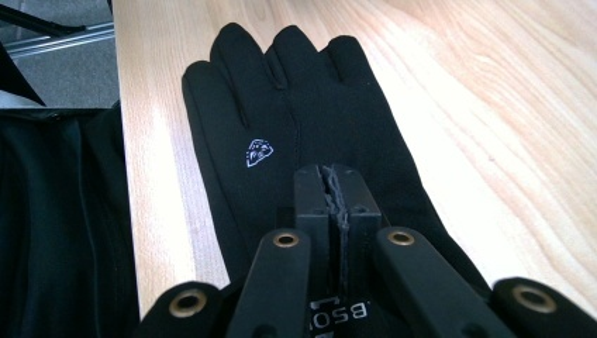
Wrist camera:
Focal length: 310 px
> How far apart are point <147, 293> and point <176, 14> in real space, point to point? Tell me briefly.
Straight-line distance, point <147, 293> to point <176, 14>: 23.1 centimetres.
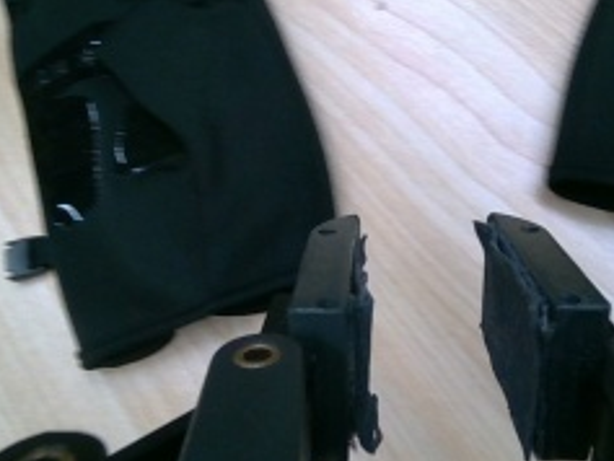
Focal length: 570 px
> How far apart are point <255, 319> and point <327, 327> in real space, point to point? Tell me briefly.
Straight-line distance, point <255, 319> to point <327, 327>: 11.0 centimetres.
